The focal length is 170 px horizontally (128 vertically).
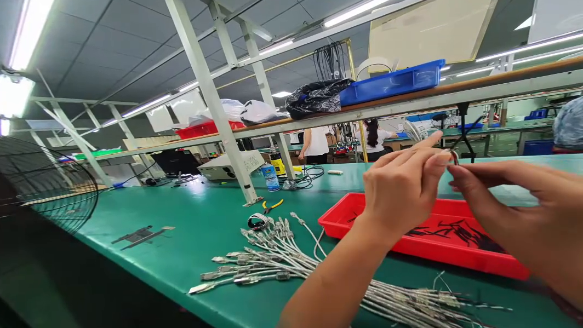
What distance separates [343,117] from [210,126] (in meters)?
0.649

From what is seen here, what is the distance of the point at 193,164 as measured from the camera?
2.132 metres

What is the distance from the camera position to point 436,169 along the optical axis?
13.6cm

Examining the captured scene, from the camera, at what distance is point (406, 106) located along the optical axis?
40.5 centimetres

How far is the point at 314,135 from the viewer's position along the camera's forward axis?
2.670 metres

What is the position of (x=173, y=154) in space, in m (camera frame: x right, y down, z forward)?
(-1.202, -0.128, 1.917)

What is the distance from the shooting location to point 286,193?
1039mm

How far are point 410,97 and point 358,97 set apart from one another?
123 mm

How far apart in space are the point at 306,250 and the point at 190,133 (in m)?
0.929

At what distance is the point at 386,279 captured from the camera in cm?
32.7

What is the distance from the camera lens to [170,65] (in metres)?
3.952

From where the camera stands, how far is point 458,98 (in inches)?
13.92

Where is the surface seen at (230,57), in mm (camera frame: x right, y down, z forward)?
(-266, -634, 810)

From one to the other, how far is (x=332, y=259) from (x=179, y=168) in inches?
92.44

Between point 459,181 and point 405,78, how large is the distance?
38.7 centimetres

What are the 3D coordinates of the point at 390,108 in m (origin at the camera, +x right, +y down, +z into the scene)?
(0.262, -0.193, 0.428)

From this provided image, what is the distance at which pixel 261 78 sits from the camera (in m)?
0.967
